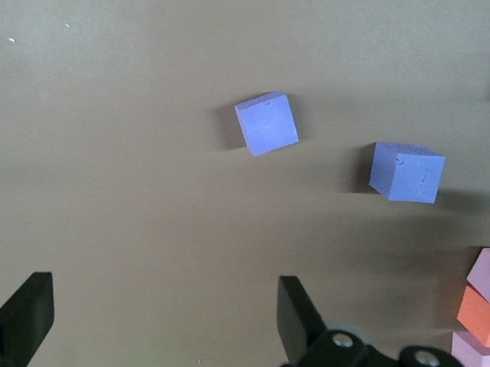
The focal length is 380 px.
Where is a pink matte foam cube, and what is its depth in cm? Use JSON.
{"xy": [480, 276], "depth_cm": 55.5}
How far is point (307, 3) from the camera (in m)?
0.48
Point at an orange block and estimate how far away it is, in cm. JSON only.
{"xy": [478, 316], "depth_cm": 54.6}
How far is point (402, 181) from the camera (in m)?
0.47
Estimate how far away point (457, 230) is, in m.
0.56
